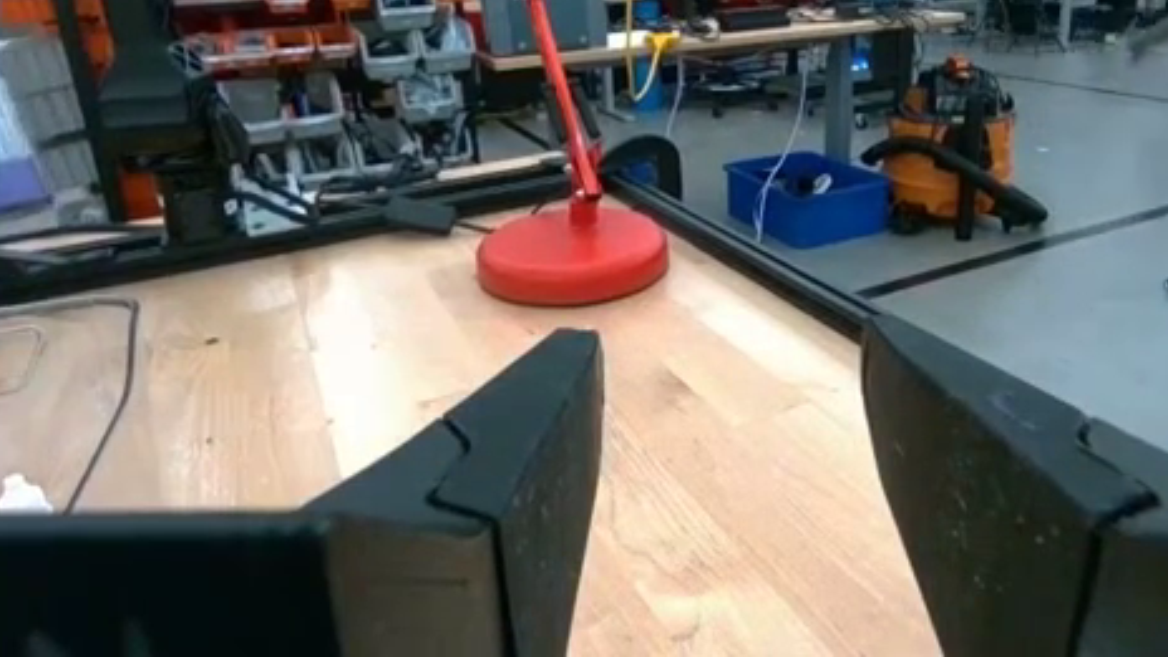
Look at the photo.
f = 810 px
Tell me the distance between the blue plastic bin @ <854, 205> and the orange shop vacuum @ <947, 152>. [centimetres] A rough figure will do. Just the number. 34
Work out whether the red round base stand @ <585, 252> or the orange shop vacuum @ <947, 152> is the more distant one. orange shop vacuum
